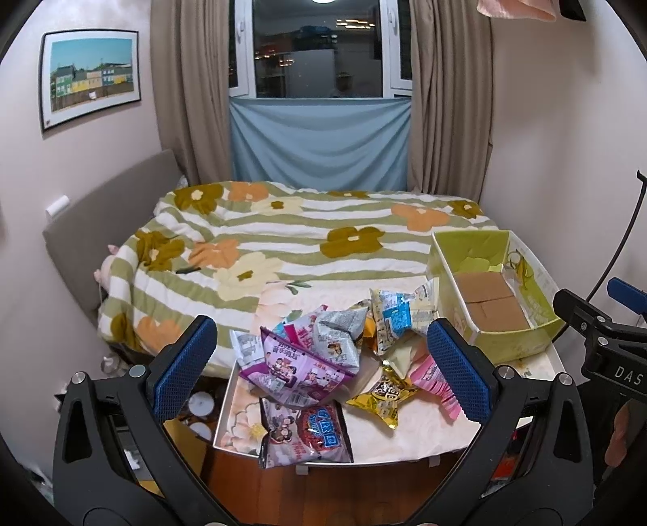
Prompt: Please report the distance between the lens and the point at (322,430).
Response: About 27.4 cm.

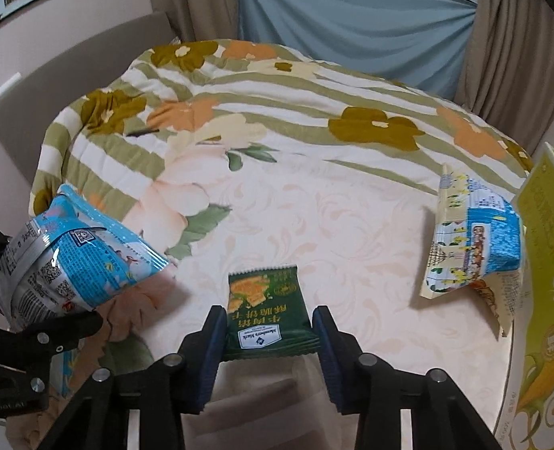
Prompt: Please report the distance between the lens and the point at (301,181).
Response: About 24.0 cm.

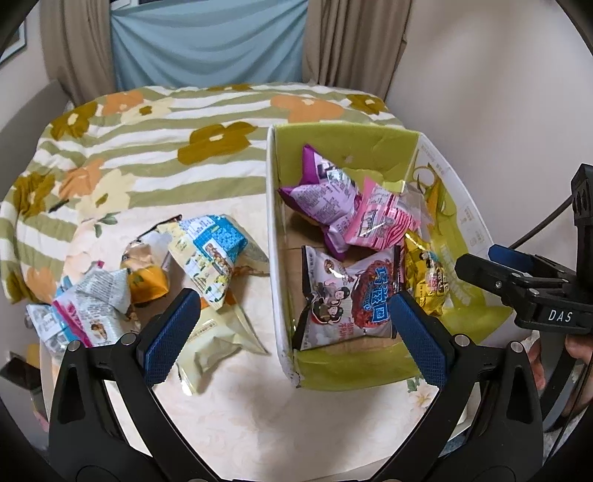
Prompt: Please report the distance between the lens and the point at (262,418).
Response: About 19.0 cm.

